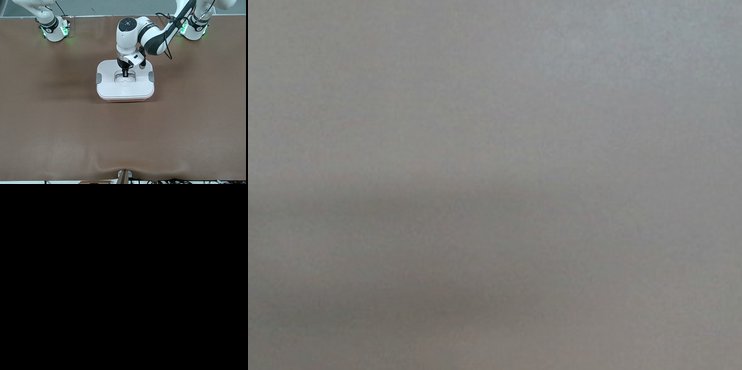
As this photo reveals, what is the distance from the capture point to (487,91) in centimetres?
58.2

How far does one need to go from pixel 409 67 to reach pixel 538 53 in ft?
0.369

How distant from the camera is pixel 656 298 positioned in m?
0.592

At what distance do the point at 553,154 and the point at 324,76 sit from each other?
0.213 meters

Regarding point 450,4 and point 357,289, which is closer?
point 450,4

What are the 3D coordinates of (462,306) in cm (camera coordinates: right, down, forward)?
(-3.1, 11.5, 61.0)

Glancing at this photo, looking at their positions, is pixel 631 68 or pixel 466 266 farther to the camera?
pixel 466 266

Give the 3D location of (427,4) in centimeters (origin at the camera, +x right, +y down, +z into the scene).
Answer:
(-5.6, -15.3, 57.7)

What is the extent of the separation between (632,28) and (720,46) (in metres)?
0.076

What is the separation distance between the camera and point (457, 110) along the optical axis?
23.09 inches

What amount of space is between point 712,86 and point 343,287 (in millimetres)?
380

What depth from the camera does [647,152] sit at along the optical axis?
0.576 metres

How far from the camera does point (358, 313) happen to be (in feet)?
2.036

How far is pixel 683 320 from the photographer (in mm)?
592

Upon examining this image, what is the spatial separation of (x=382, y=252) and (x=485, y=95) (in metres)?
0.173

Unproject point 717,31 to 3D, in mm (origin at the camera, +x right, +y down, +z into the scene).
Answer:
(188, -129, 557)

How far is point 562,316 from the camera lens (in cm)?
60.2

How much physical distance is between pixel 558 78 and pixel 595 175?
90 millimetres

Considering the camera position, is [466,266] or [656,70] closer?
[656,70]

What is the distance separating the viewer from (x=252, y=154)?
60.9 centimetres

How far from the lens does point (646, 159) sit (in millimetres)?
576
